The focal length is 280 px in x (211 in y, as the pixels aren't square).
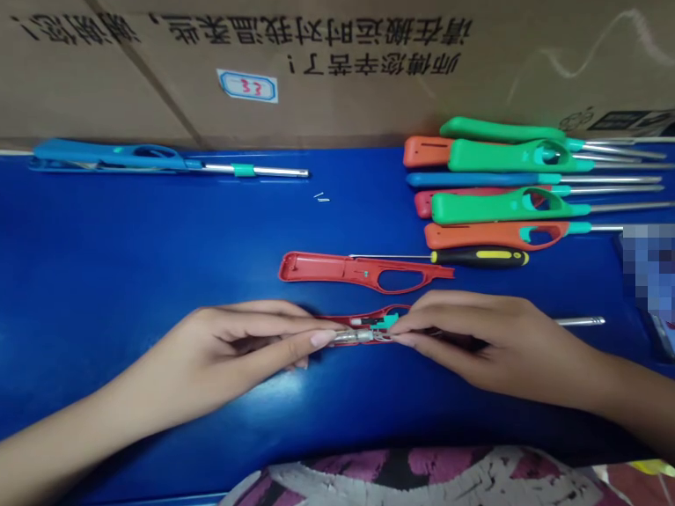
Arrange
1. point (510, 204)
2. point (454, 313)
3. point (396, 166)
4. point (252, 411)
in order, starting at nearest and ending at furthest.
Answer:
point (454, 313), point (252, 411), point (510, 204), point (396, 166)

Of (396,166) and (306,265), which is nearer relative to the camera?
(306,265)

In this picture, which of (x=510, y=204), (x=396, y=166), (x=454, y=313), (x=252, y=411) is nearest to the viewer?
(x=454, y=313)

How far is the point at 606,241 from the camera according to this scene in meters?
0.263

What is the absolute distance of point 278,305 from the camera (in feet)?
0.673

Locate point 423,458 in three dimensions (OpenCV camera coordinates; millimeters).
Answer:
(50, 160, 148)

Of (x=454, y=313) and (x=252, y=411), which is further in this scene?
(x=252, y=411)

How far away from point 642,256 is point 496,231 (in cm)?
15.6

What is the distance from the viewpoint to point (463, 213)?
244mm

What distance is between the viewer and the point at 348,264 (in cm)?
25.1

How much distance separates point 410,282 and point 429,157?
0.542 feet

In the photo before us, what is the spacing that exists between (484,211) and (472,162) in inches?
2.81

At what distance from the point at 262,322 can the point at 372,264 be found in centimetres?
11.7

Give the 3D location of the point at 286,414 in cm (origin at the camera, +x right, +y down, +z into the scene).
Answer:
(-3.9, 16.1, 20.2)

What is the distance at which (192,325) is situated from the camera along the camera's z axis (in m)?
0.161

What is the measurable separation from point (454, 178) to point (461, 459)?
28.7 centimetres

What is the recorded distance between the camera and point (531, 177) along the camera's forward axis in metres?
0.281

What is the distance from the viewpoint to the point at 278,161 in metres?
0.321

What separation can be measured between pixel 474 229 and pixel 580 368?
6.29 inches

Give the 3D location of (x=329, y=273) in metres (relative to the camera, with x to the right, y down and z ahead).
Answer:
(-0.007, 0.025, 0.249)

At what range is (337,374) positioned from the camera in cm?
20.8

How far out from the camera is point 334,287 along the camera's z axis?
0.248 metres

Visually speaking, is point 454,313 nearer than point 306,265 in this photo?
Yes
